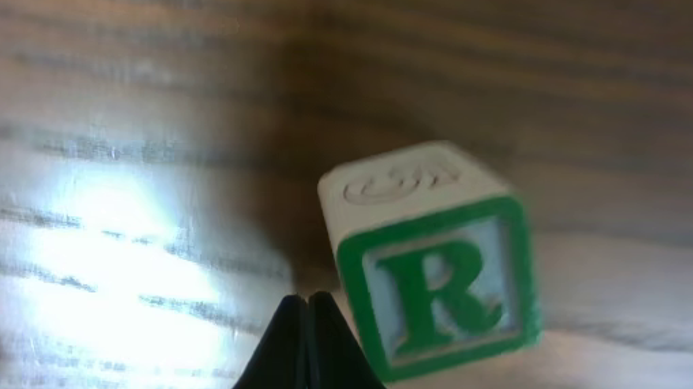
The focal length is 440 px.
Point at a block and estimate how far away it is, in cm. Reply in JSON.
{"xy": [424, 215], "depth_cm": 7.1}
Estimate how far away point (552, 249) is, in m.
0.103
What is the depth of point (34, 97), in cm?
8.8
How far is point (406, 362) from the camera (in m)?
0.075
